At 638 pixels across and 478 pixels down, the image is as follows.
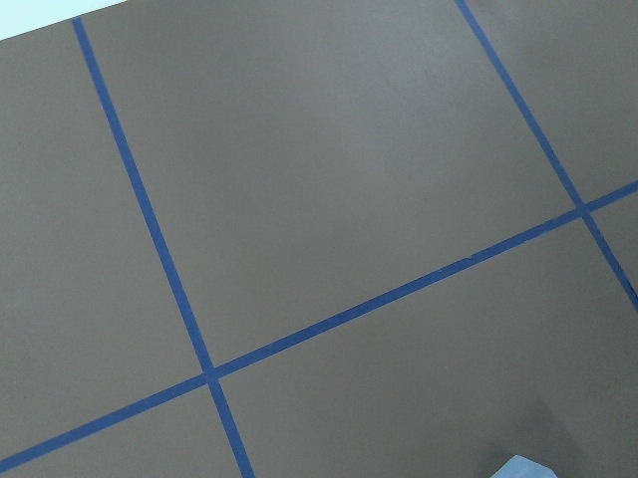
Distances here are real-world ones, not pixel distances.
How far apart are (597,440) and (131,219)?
482 mm

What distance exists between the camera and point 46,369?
405mm

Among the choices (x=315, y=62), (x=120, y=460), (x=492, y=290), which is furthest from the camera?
(x=315, y=62)

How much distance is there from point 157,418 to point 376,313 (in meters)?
0.22

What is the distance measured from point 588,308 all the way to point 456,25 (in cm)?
33.3

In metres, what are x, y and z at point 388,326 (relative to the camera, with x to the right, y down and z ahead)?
(0.065, 0.080, 0.436)

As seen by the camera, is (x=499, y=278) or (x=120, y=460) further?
(x=499, y=278)

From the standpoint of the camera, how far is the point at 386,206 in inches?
18.19

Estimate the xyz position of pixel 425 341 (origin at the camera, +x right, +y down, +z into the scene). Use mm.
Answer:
(100, 94, 435)

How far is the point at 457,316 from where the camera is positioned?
17.42 inches

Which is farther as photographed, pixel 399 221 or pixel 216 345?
pixel 399 221

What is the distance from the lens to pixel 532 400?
0.43 metres

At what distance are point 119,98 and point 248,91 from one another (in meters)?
0.13

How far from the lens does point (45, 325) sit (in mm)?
413

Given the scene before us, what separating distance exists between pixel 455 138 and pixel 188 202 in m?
0.28

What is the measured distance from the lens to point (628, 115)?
1.664 feet

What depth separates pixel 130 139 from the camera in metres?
0.46

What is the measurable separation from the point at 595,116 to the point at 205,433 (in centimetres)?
51.3

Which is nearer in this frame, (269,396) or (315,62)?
(269,396)

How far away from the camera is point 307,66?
0.49m

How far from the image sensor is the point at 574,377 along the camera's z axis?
1.434 feet

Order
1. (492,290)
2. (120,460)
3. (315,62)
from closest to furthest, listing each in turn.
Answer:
(120,460) → (492,290) → (315,62)

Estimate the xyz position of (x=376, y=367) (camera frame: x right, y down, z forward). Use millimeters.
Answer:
(53, 117, 426)
